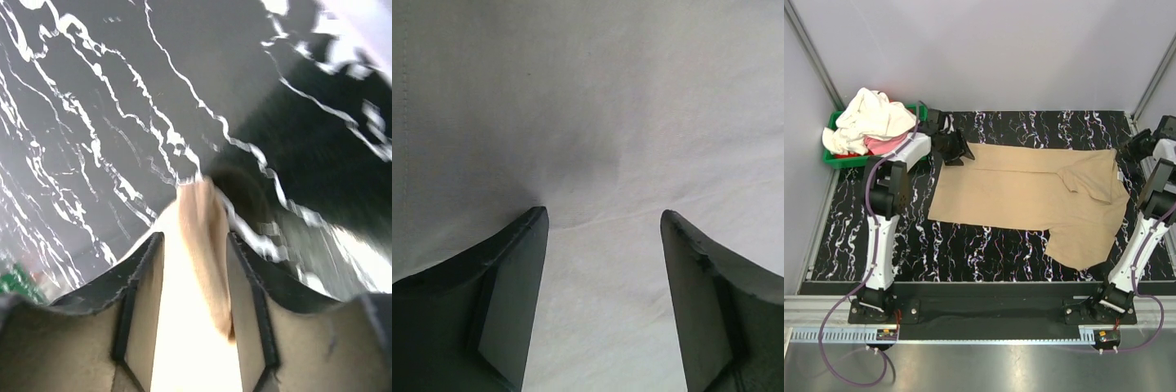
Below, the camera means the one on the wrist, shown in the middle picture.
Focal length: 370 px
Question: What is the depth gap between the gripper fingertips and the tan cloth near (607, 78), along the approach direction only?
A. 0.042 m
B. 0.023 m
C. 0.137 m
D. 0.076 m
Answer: A

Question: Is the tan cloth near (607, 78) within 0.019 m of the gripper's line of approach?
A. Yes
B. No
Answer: B

